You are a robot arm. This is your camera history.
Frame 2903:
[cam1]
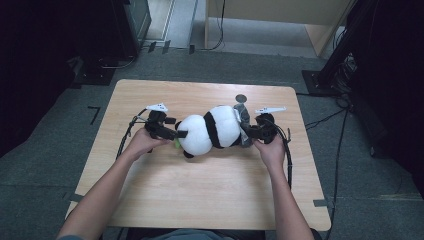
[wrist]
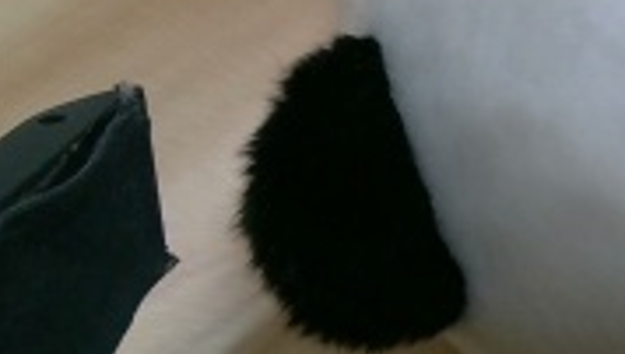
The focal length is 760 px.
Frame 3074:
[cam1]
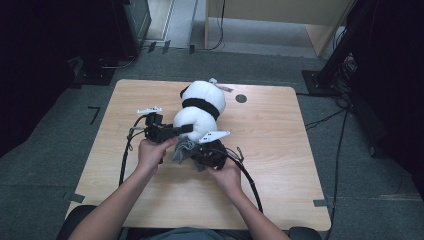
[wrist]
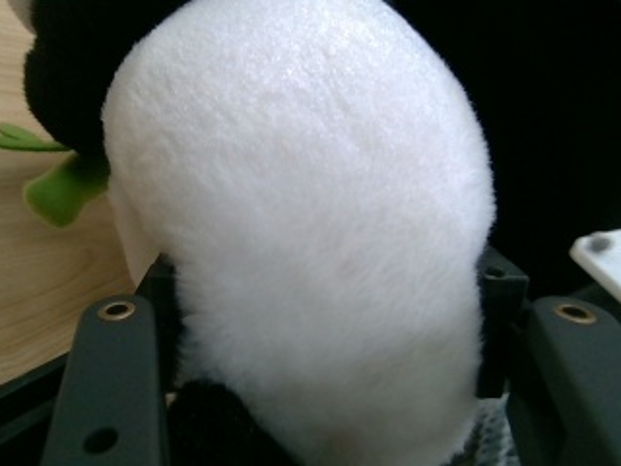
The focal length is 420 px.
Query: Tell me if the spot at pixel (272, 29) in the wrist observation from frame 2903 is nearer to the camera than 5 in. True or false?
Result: False.
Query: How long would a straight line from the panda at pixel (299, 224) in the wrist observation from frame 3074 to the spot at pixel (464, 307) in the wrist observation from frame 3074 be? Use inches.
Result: 1.3 in.
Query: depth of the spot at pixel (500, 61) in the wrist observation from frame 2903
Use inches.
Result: 3.3 in.
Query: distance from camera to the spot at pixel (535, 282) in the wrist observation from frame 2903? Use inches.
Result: 3.5 in.
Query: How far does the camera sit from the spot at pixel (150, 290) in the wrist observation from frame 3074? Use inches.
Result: 3.0 in.
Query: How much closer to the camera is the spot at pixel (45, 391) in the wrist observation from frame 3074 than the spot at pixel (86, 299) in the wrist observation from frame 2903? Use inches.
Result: 0.9 in.
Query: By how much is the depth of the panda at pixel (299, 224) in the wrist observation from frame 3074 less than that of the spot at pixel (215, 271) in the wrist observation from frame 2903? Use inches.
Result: 2.9 in.
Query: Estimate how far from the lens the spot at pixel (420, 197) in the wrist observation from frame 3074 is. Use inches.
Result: 3.0 in.
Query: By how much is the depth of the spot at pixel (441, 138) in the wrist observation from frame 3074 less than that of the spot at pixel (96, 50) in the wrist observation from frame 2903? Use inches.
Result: 3.4 in.
